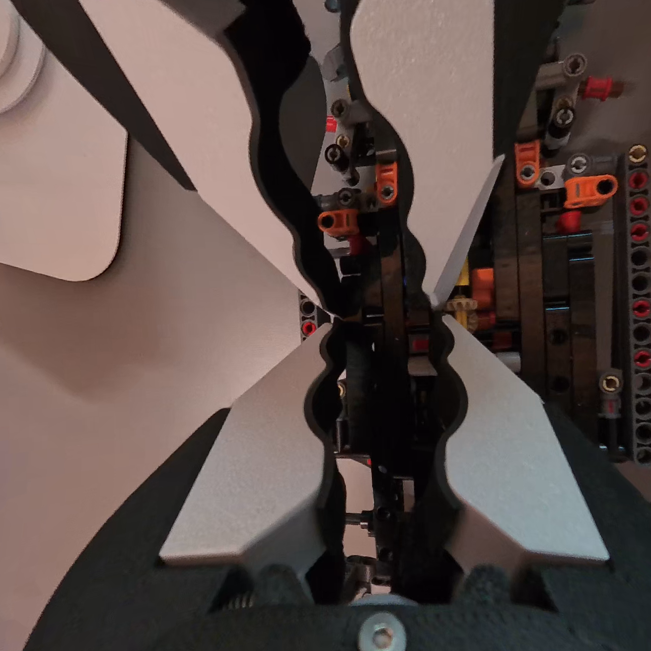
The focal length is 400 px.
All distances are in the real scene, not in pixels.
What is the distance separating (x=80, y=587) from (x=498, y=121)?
0.108 meters

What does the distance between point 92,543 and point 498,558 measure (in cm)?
6.5

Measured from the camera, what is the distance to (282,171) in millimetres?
111

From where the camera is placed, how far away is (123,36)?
8.5 centimetres

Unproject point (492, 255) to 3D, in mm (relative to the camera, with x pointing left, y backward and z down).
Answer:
(-62, -142, -25)

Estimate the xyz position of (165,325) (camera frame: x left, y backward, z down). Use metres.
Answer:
(0.084, -0.236, 0.002)

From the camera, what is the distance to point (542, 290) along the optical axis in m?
0.130

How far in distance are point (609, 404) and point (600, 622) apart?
98mm

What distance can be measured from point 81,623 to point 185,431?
19.1 cm

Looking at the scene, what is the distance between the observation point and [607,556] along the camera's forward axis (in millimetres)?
53

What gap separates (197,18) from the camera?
8.1 cm

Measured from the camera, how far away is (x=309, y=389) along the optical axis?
98 millimetres

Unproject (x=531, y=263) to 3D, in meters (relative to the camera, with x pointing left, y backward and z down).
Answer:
(-0.072, -0.132, -0.021)

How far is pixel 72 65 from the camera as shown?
0.092 m

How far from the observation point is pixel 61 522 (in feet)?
0.901

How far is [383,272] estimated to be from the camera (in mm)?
147

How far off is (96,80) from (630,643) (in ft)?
0.435

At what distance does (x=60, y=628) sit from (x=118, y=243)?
0.211m
